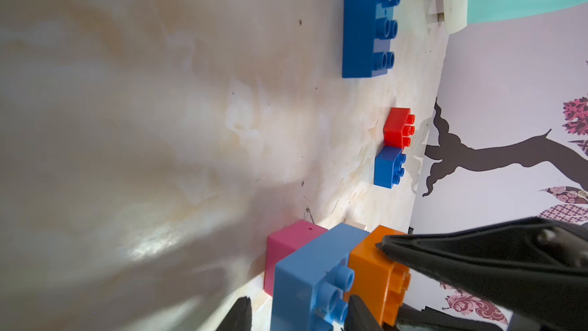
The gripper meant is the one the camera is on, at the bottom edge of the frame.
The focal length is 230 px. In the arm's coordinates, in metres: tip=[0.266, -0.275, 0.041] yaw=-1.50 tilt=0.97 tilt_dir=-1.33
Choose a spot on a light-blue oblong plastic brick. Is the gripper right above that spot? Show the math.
Light-blue oblong plastic brick: pixel (303, 286)
Spot straight below the gripper: (296, 311)
Error right in the image ≈ -0.004 m
Error up in the image ≈ 0.017 m
Image right, in the arm's axes = (cos(yaw), sin(yaw)) = (cos(-1.50), sin(-1.50)) = (0.071, -0.997)
Image up, in the arm's axes = (-sin(yaw), cos(yaw)) = (0.997, 0.071)
Move = error right · image right + error up · image up = -0.004 · (0.071, -0.997) + 0.017 · (0.997, 0.071) = (0.017, 0.005) m
Target = tip + move = (0.266, -0.275) + (0.017, 0.005) = (0.283, -0.270) m
Length of the move = √(0.017² + 0.005²) = 0.018 m
Lined up (within 0.02 m)? 0.018 < 0.02, so yes
